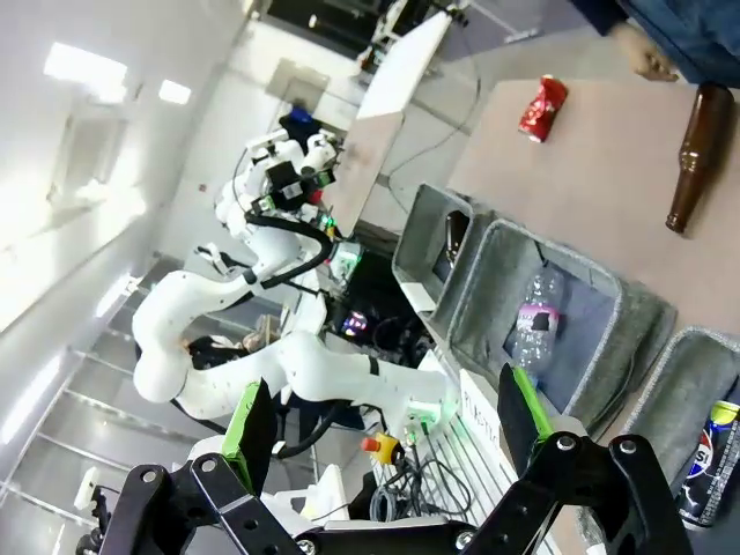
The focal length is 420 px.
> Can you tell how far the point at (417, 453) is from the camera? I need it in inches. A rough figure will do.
38 inches
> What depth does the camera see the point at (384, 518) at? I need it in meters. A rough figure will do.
0.98 meters
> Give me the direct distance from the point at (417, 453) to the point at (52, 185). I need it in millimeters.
2570 millimeters
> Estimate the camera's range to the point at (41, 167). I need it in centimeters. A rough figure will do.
185 centimeters
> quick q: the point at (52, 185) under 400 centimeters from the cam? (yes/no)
yes
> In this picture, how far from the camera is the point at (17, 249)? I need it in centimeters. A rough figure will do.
182 centimeters
